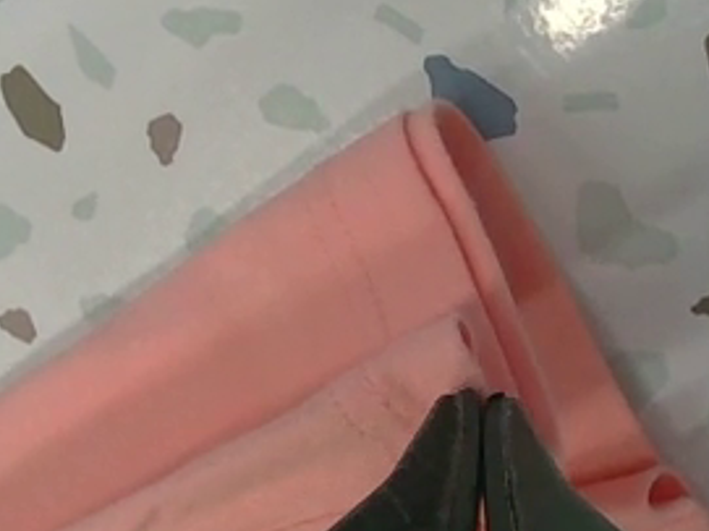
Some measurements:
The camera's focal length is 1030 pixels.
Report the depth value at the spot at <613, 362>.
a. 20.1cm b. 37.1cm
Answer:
a
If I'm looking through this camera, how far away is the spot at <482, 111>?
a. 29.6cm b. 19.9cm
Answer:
b
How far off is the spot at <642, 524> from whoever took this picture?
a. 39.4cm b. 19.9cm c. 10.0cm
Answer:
b
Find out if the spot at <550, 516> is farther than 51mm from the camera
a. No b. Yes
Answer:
b
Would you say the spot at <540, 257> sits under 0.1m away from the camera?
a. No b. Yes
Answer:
a
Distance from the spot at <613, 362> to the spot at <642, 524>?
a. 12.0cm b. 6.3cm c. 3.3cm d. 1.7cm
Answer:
c
